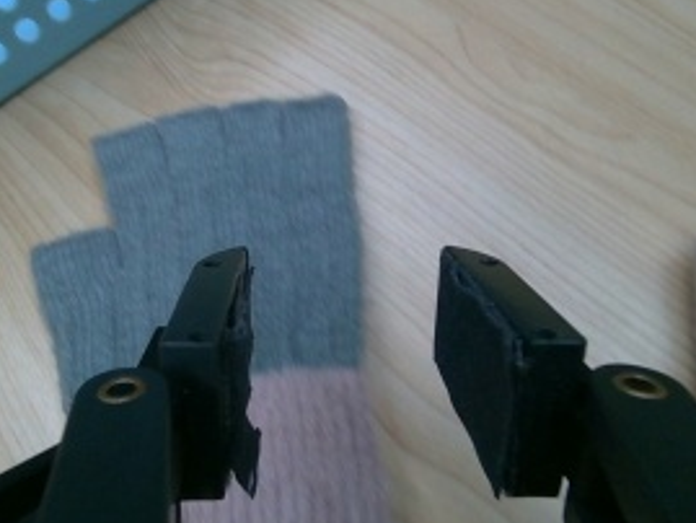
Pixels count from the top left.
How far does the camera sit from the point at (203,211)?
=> It's about 18.3 centimetres away.
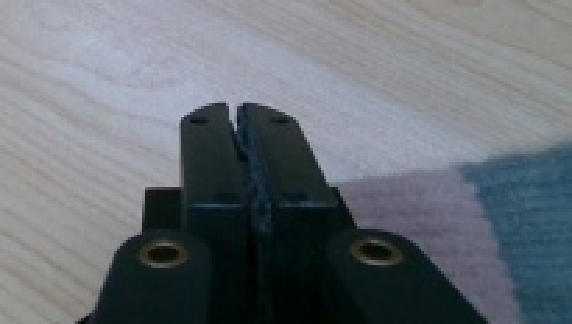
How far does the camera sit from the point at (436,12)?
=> It's about 17.7 centimetres away.
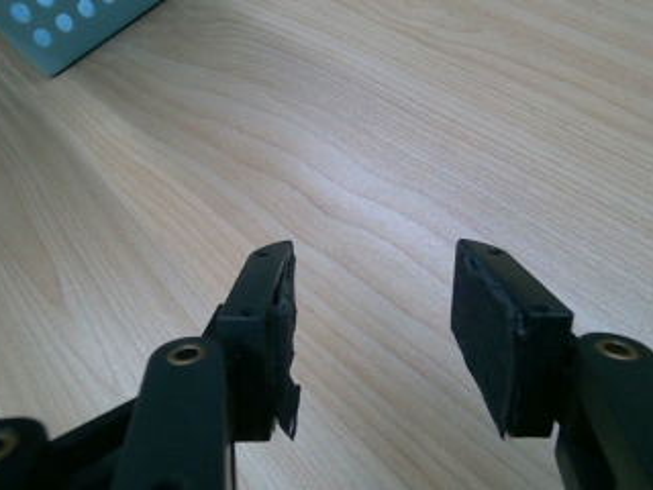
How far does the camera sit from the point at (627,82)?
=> It's about 19.2 centimetres away.
